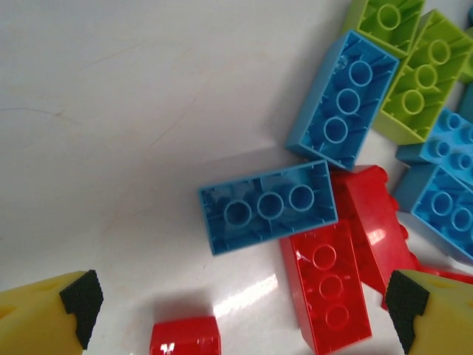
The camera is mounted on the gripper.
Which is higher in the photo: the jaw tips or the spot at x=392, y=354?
The jaw tips are higher in the photo.
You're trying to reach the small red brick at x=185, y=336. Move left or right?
Left, that's it.
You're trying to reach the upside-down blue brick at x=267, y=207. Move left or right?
Right, that's it.
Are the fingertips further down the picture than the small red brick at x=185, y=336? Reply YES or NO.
NO.
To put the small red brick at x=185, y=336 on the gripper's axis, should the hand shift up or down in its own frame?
You'd move down.
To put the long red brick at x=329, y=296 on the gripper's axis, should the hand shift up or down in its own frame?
It's down in the gripper's frame.
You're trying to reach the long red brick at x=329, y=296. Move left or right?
Right, that's it.
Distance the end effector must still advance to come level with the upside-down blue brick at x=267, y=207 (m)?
0.051 meters ahead.
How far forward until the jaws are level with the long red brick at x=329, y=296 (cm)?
Roughly 3.6 centimeters.
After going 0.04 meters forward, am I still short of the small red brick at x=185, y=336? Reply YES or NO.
NO
